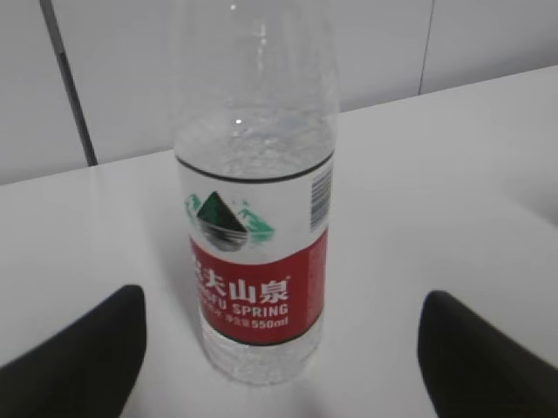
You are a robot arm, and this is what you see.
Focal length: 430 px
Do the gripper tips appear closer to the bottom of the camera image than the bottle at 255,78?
Yes.
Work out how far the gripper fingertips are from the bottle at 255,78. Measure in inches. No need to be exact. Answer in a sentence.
The gap from the gripper tips to the bottle at 255,78 is around 14 inches.
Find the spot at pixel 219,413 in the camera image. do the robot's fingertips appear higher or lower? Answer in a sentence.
In the camera image, the robot's fingertips appear higher than the spot at pixel 219,413.
